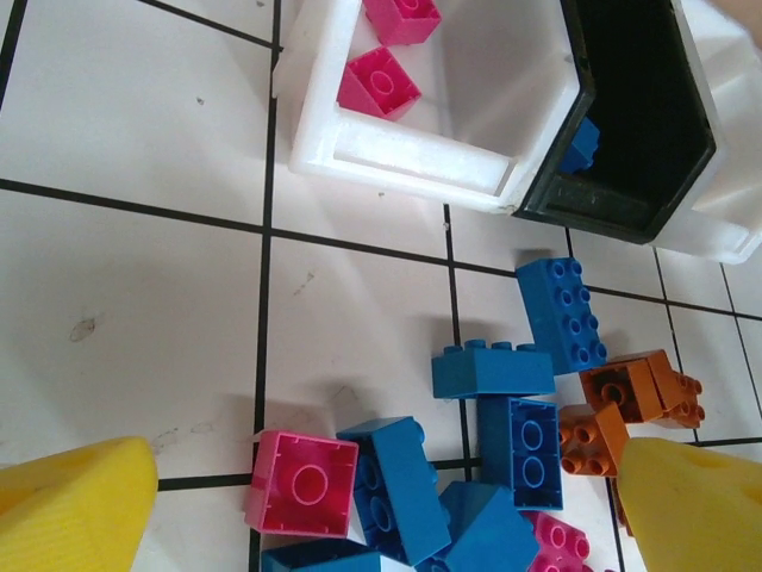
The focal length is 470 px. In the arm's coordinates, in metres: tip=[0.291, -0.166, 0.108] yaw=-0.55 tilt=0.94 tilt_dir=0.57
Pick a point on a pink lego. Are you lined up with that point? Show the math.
Pink lego: pixel (303, 479)
Going straight down, the gripper lands at: (259, 460)
Gap right in the image ≈ 0.015 m
Gap up in the image ≈ -0.006 m
Image right, in the arm's axes = (cos(yaw), sin(yaw)) = (cos(-0.55), sin(-0.55)) = (0.853, -0.523)
Image up, in the arm's axes = (-sin(yaw), cos(yaw)) = (0.523, 0.853)
Move = gap right × image right + gap up × image up = 0.015 × (0.853, -0.523) + (-0.006) × (0.523, 0.853) = (0.010, -0.013) m
New position = tip + move = (0.291, -0.166) + (0.010, -0.013) = (0.301, -0.179) m
Distance to move = √(0.010² + (-0.013)²) = 0.016 m
Lined up (within 0.02 m)? 0.016 < 0.02, so yes
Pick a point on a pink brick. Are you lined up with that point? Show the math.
Pink brick: pixel (398, 20)
Going straight down, the gripper lands at: (259, 460)
Gap right in the image ≈ 0.050 m
Gap up in the image ≈ 0.218 m
Image right, in the arm's axes = (cos(yaw), sin(yaw)) = (cos(-0.55), sin(-0.55)) = (0.853, -0.523)
Image up, in the arm's axes = (-sin(yaw), cos(yaw)) = (0.523, 0.853)
Move = gap right × image right + gap up × image up = 0.050 × (0.853, -0.523) + 0.218 × (0.523, 0.853) = (0.157, 0.160) m
New position = tip + move = (0.291, -0.166) + (0.157, 0.160) = (0.448, -0.006) m
Distance to move = √(0.157² + 0.160²) = 0.224 m
Lined up (within 0.02 m)? 0.224 ≥ 0.02, so no
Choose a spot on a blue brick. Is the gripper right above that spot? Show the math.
Blue brick: pixel (554, 292)
Going straight down, the gripper lands at: (259, 460)
Gap right in the image ≈ 0.155 m
Gap up in the image ≈ 0.088 m
Image right, in the arm's axes = (cos(yaw), sin(yaw)) = (cos(-0.55), sin(-0.55)) = (0.853, -0.523)
Image up, in the arm's axes = (-sin(yaw), cos(yaw)) = (0.523, 0.853)
Move = gap right × image right + gap up × image up = 0.155 × (0.853, -0.523) + 0.088 × (0.523, 0.853) = (0.178, -0.006) m
New position = tip + move = (0.291, -0.166) + (0.178, -0.006) = (0.469, -0.172) m
Distance to move = √(0.178² + (-0.006)²) = 0.178 m
Lined up (within 0.02 m)? 0.178 ≥ 0.02, so no
